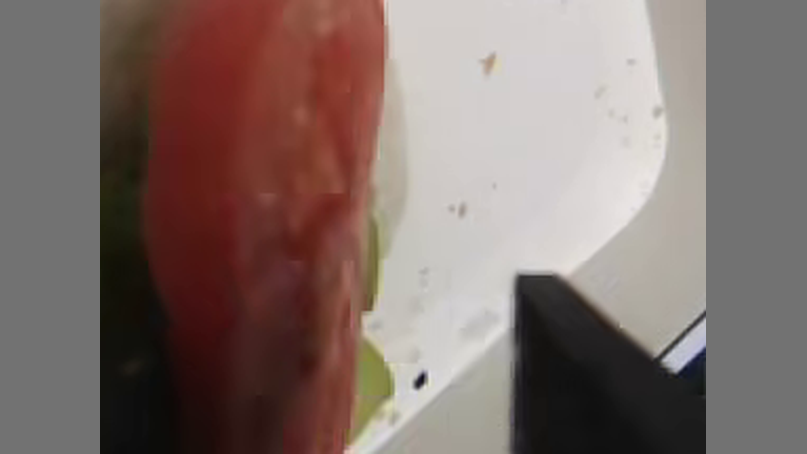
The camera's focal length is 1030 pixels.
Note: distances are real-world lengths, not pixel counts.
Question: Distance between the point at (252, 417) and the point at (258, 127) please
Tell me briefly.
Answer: About 1.3 in apart.

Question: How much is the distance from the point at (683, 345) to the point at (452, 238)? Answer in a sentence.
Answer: My estimate is 4.1 in.

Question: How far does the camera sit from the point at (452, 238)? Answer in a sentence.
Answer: I'd estimate 8.1 in.

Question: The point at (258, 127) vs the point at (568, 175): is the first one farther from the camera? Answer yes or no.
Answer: No.

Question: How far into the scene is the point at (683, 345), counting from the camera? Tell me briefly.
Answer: Around 11.1 in.

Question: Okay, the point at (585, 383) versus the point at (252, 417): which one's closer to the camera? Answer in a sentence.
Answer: The point at (585, 383) sits closer.

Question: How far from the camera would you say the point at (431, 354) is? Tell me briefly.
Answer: 8.6 in or so.

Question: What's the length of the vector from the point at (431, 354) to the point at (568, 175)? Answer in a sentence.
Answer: The distance is about 1.9 in.

